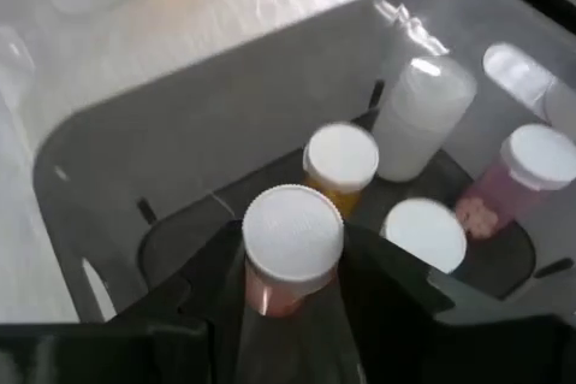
> Reading the image line by line, starting at the top like a page of text, which of the pinkish bottle @ (536, 165) or the white cap @ (291, 223) comes earlier?
[A] the pinkish bottle
[B] the white cap
A
> With a dark bar growing down from the image's top, would the pinkish bottle @ (536, 165) stay uncovered longer than the white cap @ (291, 223)?
[A] no
[B] yes
A
> Relative to the pinkish bottle @ (536, 165), is steering to the right a move away from or toward it?
[A] away from
[B] toward
B
> A sideways reach starts at the pinkish bottle @ (536, 165) and ends at the white cap @ (291, 223). Which image direction is that, left or right?
[A] right
[B] left
B
